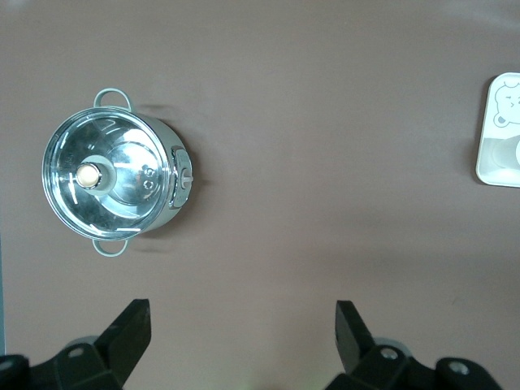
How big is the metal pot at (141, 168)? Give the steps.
Actual size ≈ 25.6 cm
Edge pixels: (63, 122), (165, 223)
Size in the image = sqrt((165 - 63)^2 + (223 - 122)^2) = 144 px
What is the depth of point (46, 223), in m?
0.724
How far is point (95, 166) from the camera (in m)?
0.512
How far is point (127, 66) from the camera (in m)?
0.677
